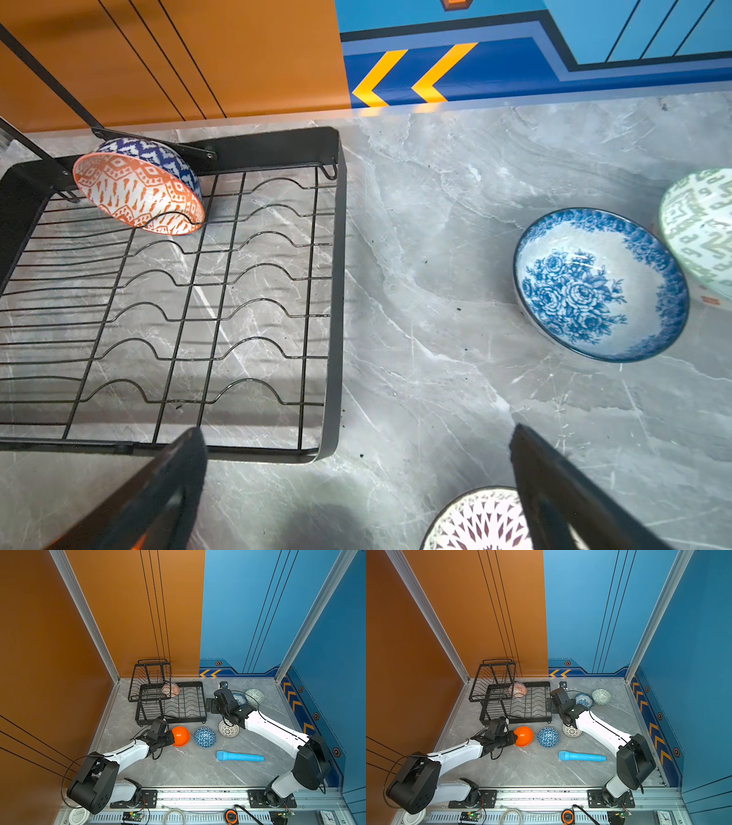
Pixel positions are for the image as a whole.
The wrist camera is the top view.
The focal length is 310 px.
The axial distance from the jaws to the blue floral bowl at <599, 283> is 0.174 meters.
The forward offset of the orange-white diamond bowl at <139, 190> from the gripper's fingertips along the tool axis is 0.278 meters.
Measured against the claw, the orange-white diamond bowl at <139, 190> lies left.
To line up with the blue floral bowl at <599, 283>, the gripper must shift right.
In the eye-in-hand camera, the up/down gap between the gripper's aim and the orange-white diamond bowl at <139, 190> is 0.005 meters up.
